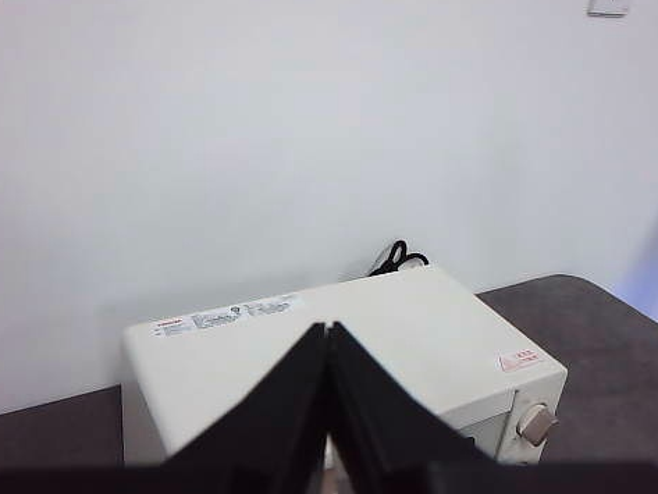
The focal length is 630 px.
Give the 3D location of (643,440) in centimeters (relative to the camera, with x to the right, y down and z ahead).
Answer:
(39.7, 24.4, 81.7)

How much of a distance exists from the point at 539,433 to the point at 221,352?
0.301 m

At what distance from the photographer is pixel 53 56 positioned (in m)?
0.596

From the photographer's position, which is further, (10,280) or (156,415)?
(10,280)

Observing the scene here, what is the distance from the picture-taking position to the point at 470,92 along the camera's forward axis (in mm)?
875

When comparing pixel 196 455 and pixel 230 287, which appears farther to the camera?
pixel 230 287

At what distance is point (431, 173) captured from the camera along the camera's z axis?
912 mm

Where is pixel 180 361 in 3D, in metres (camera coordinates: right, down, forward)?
(-0.125, 0.096, 0.536)

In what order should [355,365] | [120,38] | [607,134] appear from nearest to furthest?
[355,365] < [120,38] < [607,134]

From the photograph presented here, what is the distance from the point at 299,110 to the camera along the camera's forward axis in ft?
2.476

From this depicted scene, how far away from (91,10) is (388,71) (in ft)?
1.186

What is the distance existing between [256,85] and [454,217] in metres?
0.409

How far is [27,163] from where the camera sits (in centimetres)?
63.2

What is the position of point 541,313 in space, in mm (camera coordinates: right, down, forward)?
(353, 110, 1057)

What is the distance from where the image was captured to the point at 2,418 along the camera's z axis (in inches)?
29.72

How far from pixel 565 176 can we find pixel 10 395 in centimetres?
88.4

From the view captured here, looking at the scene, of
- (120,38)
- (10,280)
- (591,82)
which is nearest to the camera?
(120,38)

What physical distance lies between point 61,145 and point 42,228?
0.096 m

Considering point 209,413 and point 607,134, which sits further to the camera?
point 607,134

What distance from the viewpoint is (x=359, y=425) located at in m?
0.089

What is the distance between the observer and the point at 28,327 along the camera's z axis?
0.723 m

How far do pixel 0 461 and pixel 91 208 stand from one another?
291 millimetres

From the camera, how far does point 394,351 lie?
578mm
